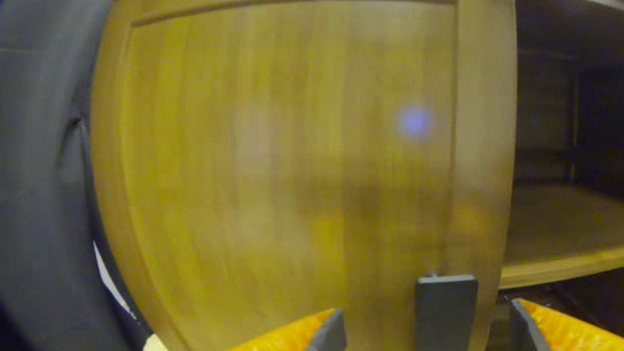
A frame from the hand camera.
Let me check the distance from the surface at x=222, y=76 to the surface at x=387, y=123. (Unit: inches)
3.9 in.
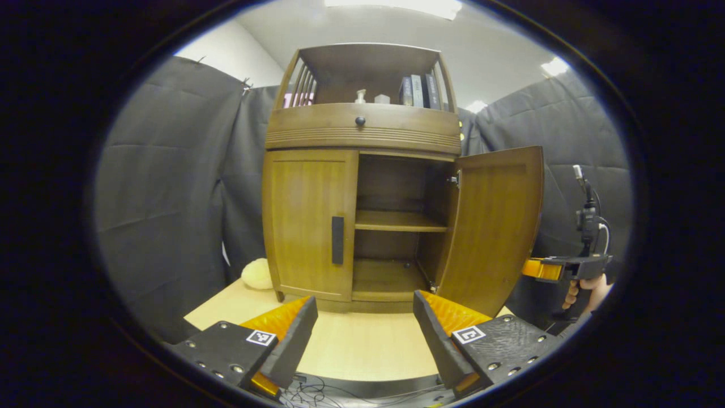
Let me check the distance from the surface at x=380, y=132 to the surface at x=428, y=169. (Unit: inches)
15.9 in.
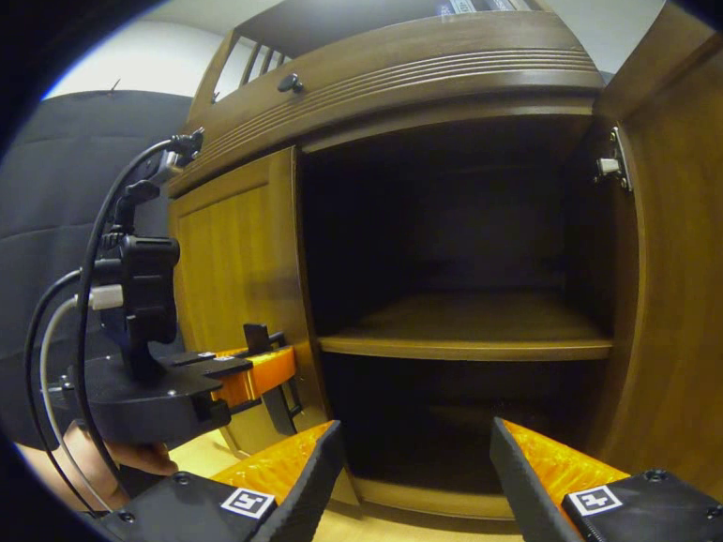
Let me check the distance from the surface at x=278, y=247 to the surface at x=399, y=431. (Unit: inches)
17.7 in.
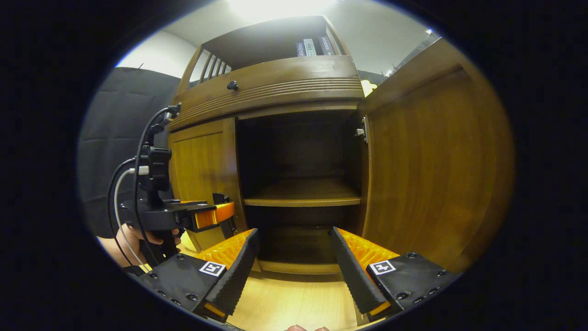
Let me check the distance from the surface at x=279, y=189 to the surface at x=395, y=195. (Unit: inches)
12.7 in.
